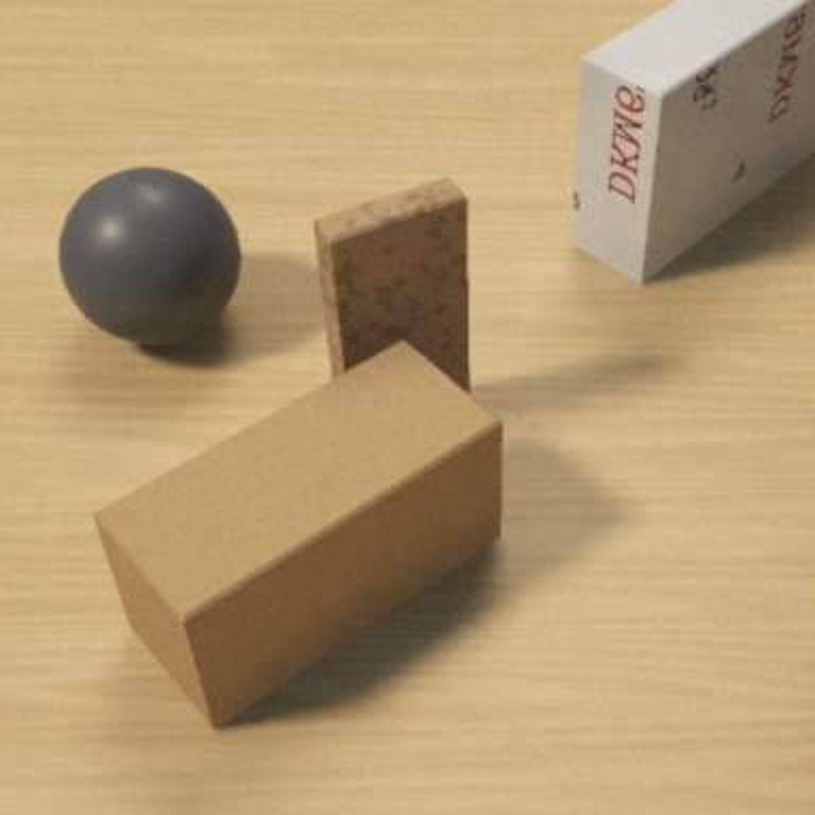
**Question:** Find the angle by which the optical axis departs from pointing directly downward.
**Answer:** 44 deg

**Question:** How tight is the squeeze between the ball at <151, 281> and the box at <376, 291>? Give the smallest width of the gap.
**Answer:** 1.5 inches

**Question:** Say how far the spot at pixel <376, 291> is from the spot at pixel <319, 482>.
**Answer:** 1.8 inches

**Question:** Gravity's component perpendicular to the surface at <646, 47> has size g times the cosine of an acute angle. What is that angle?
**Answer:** 0 deg

